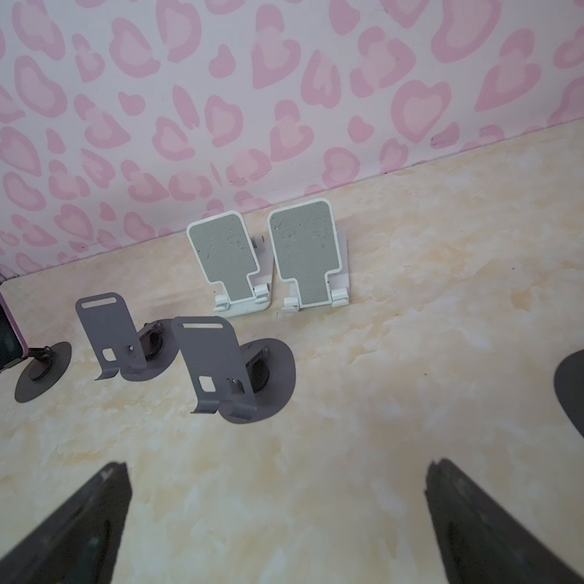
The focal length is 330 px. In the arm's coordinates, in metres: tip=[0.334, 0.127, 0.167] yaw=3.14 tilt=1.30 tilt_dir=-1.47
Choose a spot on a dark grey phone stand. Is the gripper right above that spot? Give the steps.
Dark grey phone stand: at (244, 378)
Going straight down, the gripper lands at: (365, 573)
Error right in the picture ≈ -0.061 m
Error up in the picture ≈ 0.107 m
Picture right, in the arm's axes = (cos(yaw), sin(yaw)) = (cos(3.14), sin(3.14)) = (-1.000, 0.002)
Picture up, in the arm's axes = (-sin(yaw), cos(yaw)) = (-0.002, -1.000)
Move = error right × picture right + error up × picture up = -0.061 × (-1.000, 0.002) + 0.107 × (-0.002, -1.000) = (0.061, -0.107) m
Goal = tip + move = (0.334, 0.127) + (0.061, -0.107) = (0.395, 0.020) m
Distance to move = √(0.061² + (-0.107)²) = 0.123 m
Lined up (within 0.02 m)? 0.123 ≥ 0.02, so no
